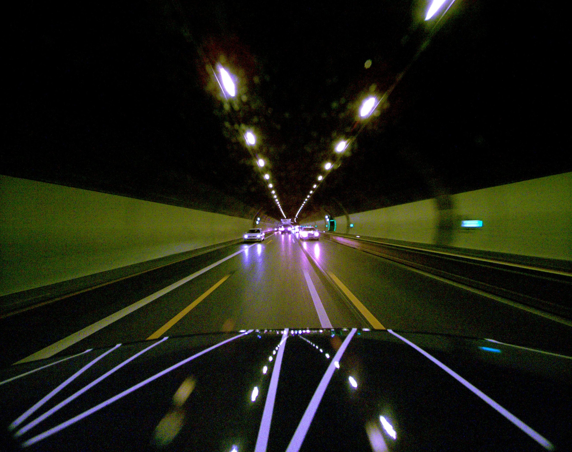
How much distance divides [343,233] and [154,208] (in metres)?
26.0

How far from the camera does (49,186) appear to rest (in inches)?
231

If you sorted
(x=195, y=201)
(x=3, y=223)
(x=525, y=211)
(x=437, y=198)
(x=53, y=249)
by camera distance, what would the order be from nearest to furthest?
(x=3, y=223), (x=53, y=249), (x=525, y=211), (x=437, y=198), (x=195, y=201)

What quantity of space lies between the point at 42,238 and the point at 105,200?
7.44ft

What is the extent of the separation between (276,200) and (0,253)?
39042 millimetres

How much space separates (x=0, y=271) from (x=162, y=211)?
6.67m

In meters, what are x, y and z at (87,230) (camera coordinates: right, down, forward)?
(-7.21, 0.07, 7.24)

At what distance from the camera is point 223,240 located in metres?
21.6

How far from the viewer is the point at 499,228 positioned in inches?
359

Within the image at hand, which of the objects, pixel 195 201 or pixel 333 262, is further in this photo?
pixel 195 201

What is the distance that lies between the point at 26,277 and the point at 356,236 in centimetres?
2427

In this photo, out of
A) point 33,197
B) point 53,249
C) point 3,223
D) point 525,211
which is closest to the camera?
point 3,223

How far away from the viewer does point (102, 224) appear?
307 inches

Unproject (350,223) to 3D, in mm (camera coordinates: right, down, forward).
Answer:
(9869, -771, 31490)

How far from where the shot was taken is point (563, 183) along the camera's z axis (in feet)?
22.5

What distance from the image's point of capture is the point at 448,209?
11902 millimetres

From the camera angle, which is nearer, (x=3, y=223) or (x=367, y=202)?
(x=3, y=223)

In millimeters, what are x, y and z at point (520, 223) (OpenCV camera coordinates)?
(9612, -199, 8279)

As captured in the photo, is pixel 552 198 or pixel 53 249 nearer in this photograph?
pixel 53 249

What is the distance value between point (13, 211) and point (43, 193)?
792mm

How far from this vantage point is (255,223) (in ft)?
138

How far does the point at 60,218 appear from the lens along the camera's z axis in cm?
639

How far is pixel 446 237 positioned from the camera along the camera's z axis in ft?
39.5
